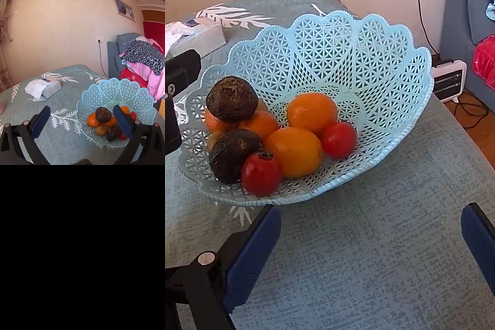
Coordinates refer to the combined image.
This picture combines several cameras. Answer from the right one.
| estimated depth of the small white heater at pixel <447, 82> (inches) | 44.7 |
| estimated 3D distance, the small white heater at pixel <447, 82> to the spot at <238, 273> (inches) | 52.3 |
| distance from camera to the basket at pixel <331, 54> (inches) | 9.6 |
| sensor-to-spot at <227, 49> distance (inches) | 13.4 |
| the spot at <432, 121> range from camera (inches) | 7.8 |
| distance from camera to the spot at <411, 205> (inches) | 6.3 |
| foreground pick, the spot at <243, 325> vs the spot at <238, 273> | spot at <238, 273> |
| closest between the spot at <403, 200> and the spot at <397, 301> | spot at <397, 301> |
